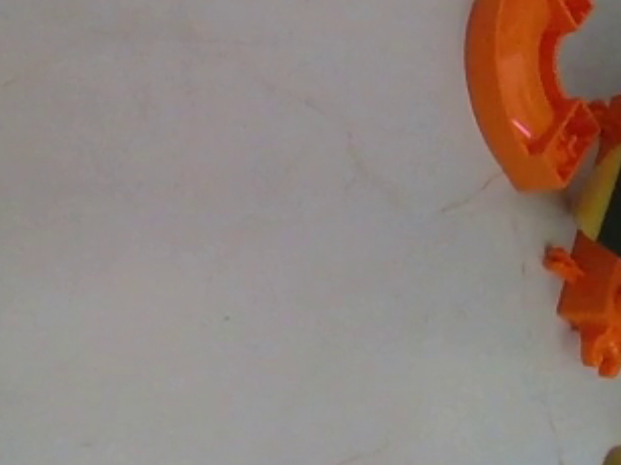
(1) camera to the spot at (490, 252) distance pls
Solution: 28.7cm from the camera.
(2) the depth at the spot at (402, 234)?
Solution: Roughly 26.1cm from the viewpoint.
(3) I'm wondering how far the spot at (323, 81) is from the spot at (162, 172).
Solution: Straight line: 6.4cm.
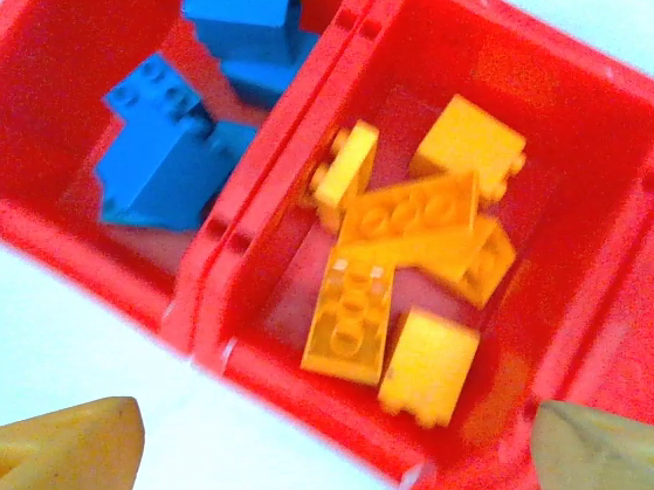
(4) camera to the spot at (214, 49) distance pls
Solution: 20.5cm from the camera.
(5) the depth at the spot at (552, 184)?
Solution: Roughly 23.1cm from the viewpoint.
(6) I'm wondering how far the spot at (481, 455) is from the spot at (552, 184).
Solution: Straight line: 14.3cm.
